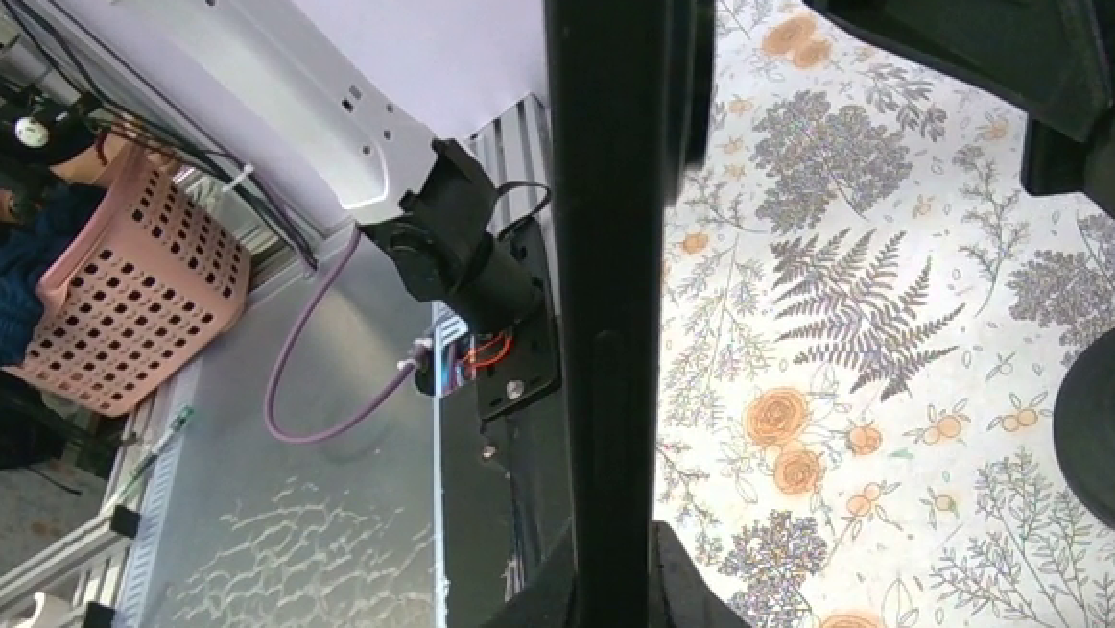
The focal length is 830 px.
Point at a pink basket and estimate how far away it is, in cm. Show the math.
Location: (146, 285)
Endpoints: (79, 403), (194, 203)
Apparent size = sqrt((194 - 79)**2 + (403 - 203)**2) = 231 px
True size ~ 26.3 cm
Distance from the camera = focal length * true size / apparent size = 830 * 26.3 / 231 = 94.5 cm
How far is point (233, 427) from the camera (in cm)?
81.7
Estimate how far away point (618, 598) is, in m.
0.089
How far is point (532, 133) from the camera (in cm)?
80.2
